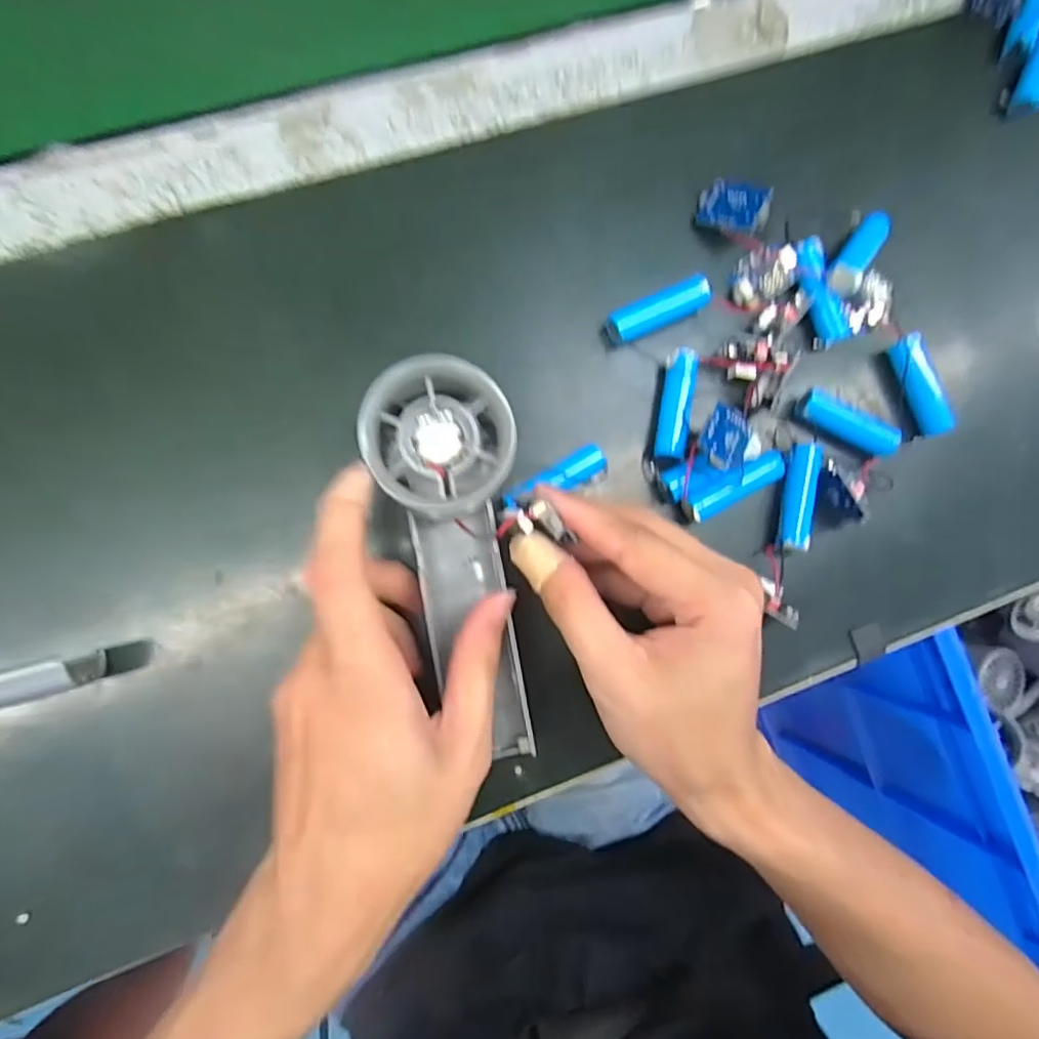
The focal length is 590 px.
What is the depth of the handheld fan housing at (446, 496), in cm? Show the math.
Edge pixels: (474, 366), (495, 759)
Actual size ≈ 15.9 cm
Size in pixels = √((495 − 474)² + (759 − 366)²) = 394 px
Depth = focal length × actual size / size in pixels = 590 × 15.9 / 394 = 23.8 cm
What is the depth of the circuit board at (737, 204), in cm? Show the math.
Edge pixels: (695, 207), (770, 207)
Actual size ≈ 3.7 cm
Size in pixels = 770 − 695 = 75 px
Depth = focal length × actual size / size in pixels = 590 × 3.7 / 75 = 29.1 cm
